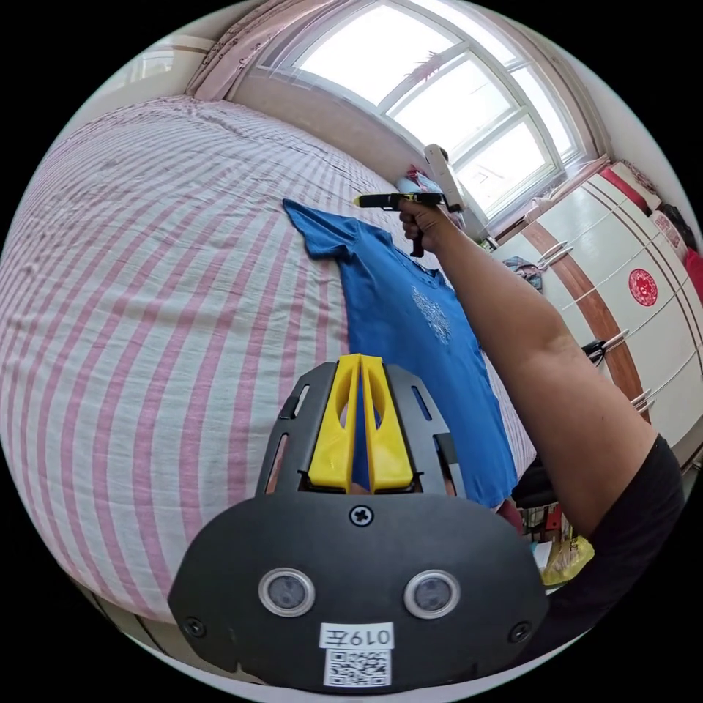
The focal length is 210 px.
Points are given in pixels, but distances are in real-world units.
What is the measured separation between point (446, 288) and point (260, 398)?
0.932 m

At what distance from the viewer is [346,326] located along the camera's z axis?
14.76 inches

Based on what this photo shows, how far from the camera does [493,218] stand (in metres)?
2.436

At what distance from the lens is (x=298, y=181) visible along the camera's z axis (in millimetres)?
554

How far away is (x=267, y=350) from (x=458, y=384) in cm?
48.5

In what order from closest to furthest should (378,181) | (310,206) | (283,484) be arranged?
(283,484) → (310,206) → (378,181)

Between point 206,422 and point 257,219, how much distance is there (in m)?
0.409

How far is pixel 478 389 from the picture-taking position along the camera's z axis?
1.957 ft

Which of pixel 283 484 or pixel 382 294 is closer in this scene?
pixel 283 484

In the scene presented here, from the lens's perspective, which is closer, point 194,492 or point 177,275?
point 194,492

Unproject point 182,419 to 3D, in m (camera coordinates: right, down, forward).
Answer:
(-0.171, 0.062, 0.158)

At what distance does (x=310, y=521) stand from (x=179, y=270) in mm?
338

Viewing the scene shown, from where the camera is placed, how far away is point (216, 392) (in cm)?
19.4

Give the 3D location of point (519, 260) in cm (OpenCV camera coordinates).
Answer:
(209.4, -121.4, 192.7)

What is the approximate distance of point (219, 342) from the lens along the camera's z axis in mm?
224

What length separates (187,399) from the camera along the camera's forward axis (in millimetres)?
171

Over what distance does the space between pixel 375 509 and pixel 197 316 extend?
281mm

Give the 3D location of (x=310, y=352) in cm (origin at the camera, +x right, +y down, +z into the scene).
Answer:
(-6.3, -0.6, 30.0)

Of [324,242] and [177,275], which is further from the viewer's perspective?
[324,242]

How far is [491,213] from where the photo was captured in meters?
2.458

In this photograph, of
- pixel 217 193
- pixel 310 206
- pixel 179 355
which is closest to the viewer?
pixel 179 355

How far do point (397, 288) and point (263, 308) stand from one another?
37.5cm

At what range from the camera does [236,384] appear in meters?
0.213
